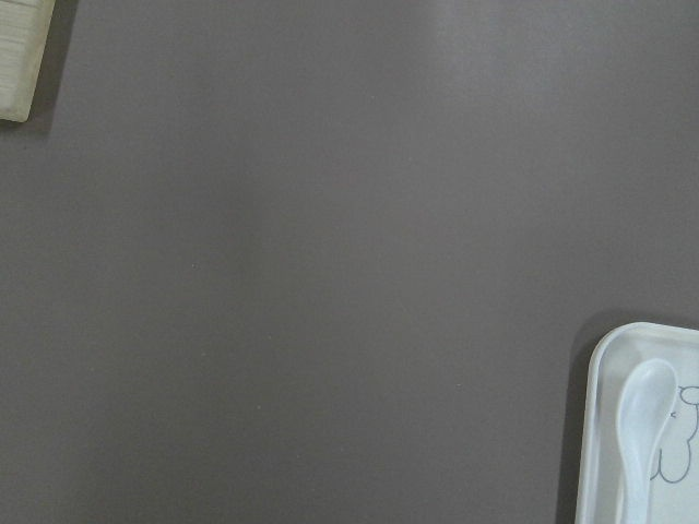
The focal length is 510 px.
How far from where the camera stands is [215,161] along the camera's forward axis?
0.307m

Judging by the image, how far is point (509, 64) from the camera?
34.0 centimetres

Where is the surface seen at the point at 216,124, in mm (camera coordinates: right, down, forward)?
(-81, -85, 309)

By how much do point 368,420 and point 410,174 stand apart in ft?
0.506

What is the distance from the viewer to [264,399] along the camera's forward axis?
29.6cm

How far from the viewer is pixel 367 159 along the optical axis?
1.048ft

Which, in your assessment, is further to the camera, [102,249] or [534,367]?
[534,367]

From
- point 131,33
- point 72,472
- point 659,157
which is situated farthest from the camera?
point 659,157

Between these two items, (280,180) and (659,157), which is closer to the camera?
(280,180)

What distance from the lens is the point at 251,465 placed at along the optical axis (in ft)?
0.956

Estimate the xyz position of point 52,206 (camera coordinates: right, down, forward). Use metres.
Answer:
(-0.171, -0.034, 0.292)

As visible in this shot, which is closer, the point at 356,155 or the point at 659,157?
the point at 356,155

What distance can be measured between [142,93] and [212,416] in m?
0.196

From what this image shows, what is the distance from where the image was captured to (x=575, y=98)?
0.343 metres

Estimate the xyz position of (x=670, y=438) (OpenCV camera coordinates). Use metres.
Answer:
(0.206, 0.112, 0.326)

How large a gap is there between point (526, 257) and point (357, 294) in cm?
11.3

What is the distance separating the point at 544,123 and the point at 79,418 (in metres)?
0.338

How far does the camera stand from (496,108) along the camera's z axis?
33.5cm

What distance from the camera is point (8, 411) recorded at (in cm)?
27.8

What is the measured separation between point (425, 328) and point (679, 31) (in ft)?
0.932

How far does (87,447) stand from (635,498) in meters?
0.318

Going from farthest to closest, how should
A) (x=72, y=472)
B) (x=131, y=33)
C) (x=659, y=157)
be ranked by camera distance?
(x=659, y=157)
(x=131, y=33)
(x=72, y=472)

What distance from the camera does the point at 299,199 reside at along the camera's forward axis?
0.311 metres
